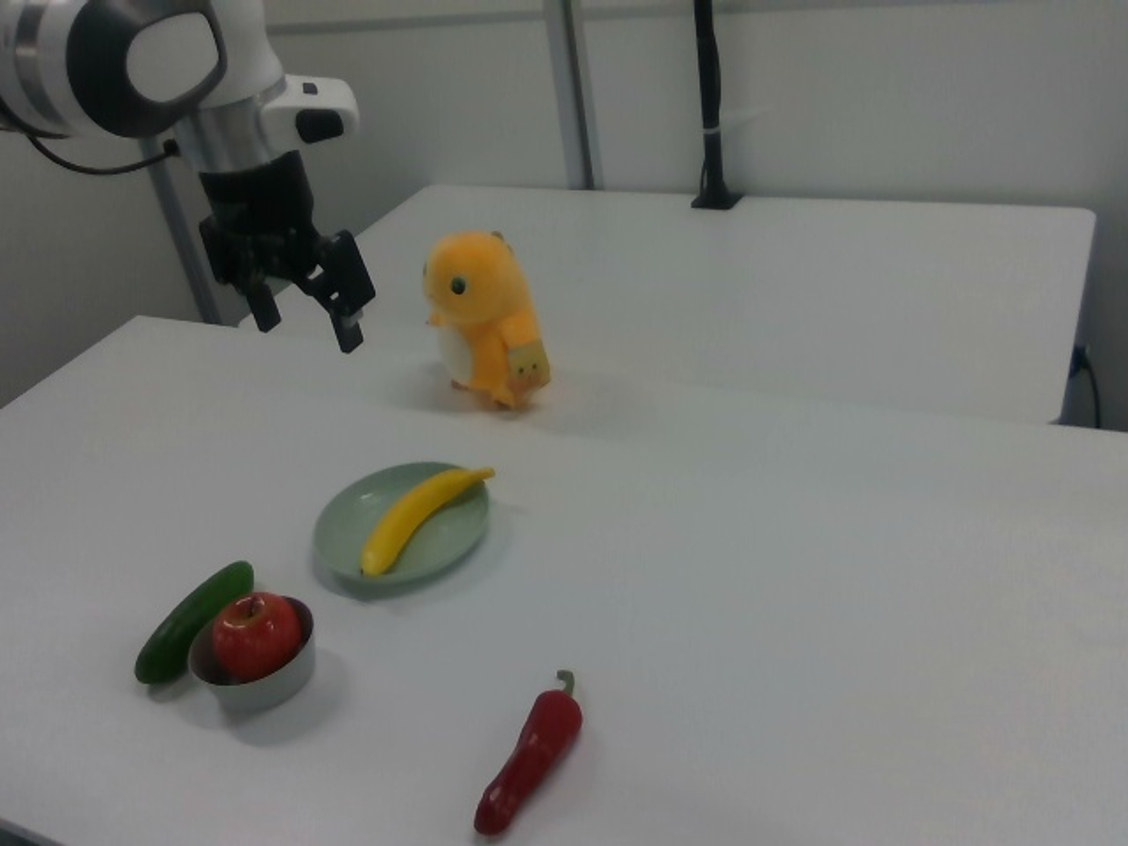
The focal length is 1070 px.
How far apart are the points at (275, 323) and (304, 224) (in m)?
0.137
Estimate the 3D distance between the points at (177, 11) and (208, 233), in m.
0.235
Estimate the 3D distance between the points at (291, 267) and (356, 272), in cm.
5.1
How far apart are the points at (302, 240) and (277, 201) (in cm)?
3.7
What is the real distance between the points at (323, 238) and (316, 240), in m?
0.006
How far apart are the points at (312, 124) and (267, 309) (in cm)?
19.9
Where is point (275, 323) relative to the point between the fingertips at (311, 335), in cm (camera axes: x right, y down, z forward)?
-3.6, -1.2, 2.2
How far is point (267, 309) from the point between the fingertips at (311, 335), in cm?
4.7
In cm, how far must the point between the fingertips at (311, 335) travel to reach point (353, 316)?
6.2
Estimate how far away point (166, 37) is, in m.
0.649
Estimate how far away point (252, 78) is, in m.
0.734
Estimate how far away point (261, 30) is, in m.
0.738
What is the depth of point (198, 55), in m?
0.671
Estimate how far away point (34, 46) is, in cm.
63.2
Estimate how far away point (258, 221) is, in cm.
79.0
